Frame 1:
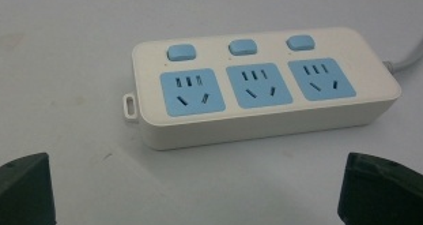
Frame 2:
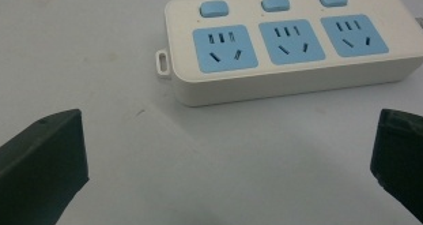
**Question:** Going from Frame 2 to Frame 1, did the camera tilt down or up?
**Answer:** up

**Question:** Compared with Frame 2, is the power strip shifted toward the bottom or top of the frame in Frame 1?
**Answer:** bottom

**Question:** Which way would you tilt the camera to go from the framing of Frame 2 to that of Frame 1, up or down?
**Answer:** up

